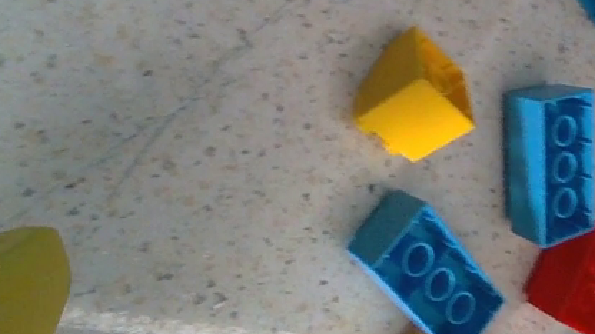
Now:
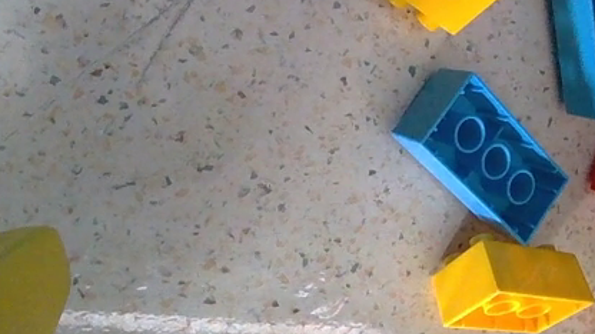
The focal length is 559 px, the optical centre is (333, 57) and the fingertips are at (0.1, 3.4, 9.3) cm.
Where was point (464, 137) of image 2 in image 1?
[412, 262]
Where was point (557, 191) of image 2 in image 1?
[493, 312]
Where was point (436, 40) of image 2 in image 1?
[397, 162]
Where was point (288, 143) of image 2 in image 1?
[247, 254]
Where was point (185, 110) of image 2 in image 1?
[152, 222]
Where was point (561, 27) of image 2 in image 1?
[514, 153]
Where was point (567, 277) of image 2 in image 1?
out of view
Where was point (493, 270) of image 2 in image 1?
out of view
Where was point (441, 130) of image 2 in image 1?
[392, 256]
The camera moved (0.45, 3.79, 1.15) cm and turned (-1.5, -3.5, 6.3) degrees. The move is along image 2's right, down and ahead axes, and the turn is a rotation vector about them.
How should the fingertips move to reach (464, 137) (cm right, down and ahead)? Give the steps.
Same point in image 1: (412, 262)
Lens distortion: small
Corrected for the turn = (412, 262) rotated by (1.5, 3.5, -6.3) degrees = (468, 236)
Parallax in y = 236 − 137 = 99 px
Pixels from centre = 236 − 57 = 179 px
Depth = (focal length × move down − pixels from centre × move ahead) / parallax = (559 × 3.79 − 179 × 1.15) / 99 = (2118.61 − 205.85) / 99 = 1912.76 / 99 = 19.3 cm
Right of the camera = (x − centre x) × depth / focal length = (464 − 333) × 19.3 / 559 = 4.5 cm
Down from the camera = (y − centre y) × depth / focal length = (137 − 57) × 19.3 / 559 = 2.8 cm
Offset = (right, down, depth) − fingertips = (4.5, 2.8, 19.3) − (0.1, 3.4, 9.3) = (4.4, -0.6, 10.0) cm
Between the fingers? no
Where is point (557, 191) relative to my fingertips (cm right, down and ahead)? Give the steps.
Same point in image 1: (493, 312)
Lens distortion: small
Corrected for the turn = (493, 312) rotated by (1.5, 3.5, -6.3) degrees = (555, 279)
Parallax in y = 279 − 191 = 88 px
Pixels from centre = 279 − 57 = 222 px
Depth = (focal length × move down − pixels from centre × move ahead) / parallax = (559 × 3.79 − 222 × 1.15) / 88 = (2118.61 − 255.3) / 88 = 1863.31 / 88 = 21.2 cm
Right of the camera = (x − centre x) × depth / focal length = (557 − 333) × 21.2 / 559 = 8.5 cm
Down from the camera = (y − centre y) × depth / focal length = (191 − 57) × 21.2 / 559 = 5.1 cm
Offset = (right, down, depth) − fingertips = (8.5, 5.1, 21.2) − (0.1, 3.4, 9.3) = (8.4, 1.7, 11.9) cm
Between the fingers? no
